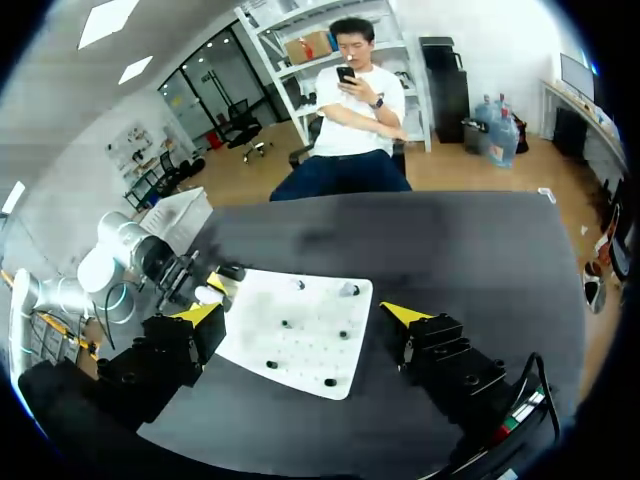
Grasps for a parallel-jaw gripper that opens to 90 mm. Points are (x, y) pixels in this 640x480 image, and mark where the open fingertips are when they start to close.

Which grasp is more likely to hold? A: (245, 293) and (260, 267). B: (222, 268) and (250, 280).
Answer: B

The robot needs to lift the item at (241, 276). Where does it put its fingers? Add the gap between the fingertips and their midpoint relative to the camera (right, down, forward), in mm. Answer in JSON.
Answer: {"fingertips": [[229, 284], [239, 265]], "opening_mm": 41, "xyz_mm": [-135, 76, 364]}

